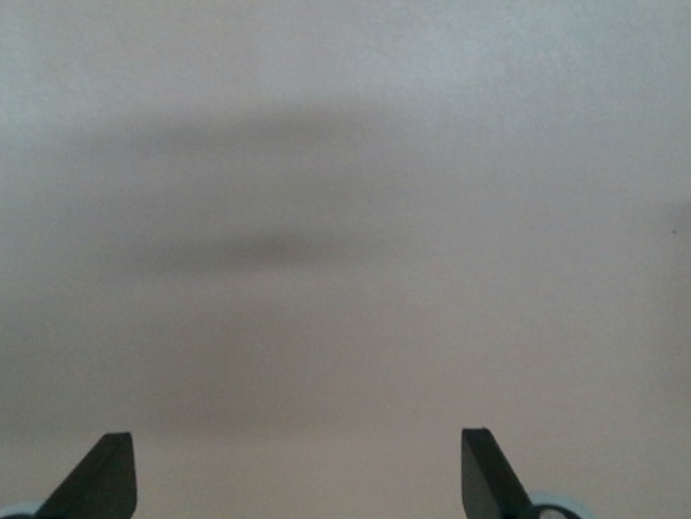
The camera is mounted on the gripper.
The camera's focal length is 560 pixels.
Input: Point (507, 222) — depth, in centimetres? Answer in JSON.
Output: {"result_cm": 48.8}
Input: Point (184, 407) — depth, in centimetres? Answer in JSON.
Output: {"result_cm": 56.2}
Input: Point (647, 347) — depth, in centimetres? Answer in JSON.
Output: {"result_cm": 51.5}
